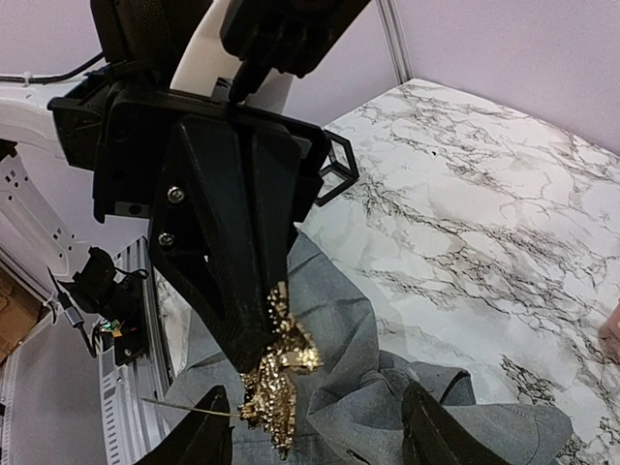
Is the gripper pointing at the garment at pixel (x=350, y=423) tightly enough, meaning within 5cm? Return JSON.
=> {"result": false}
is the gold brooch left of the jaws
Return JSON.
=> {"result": true}
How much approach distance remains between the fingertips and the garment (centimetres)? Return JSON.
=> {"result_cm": 3.4}
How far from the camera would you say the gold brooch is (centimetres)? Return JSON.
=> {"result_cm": 7.2}
